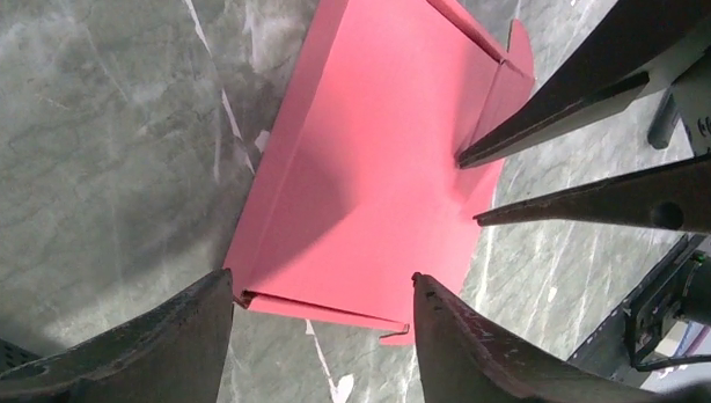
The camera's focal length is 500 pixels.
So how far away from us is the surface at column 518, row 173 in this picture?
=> About 0.283m.
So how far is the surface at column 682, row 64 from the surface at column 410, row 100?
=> About 0.084m.
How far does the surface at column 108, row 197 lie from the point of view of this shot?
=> About 0.152m.
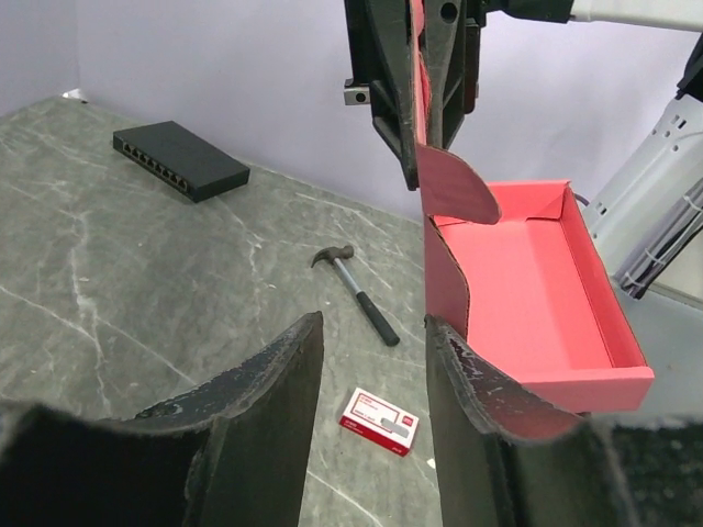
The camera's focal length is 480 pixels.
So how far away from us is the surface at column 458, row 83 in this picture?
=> About 0.253m.
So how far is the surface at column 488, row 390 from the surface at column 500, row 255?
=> About 0.174m.
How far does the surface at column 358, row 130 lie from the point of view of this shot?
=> About 0.771m.
